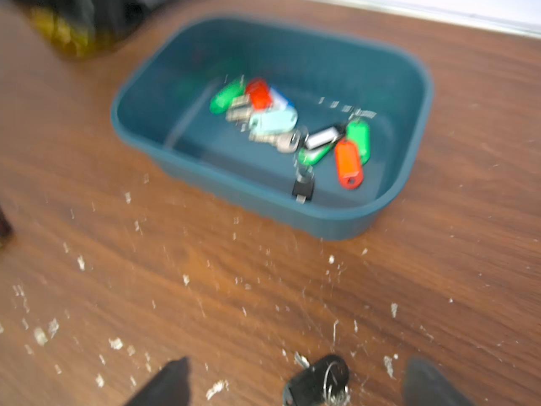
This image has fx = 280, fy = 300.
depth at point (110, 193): 0.304m
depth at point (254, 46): 0.307m
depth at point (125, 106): 0.266m
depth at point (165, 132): 0.317m
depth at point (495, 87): 0.316m
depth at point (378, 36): 0.390m
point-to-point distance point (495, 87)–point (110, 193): 0.437m
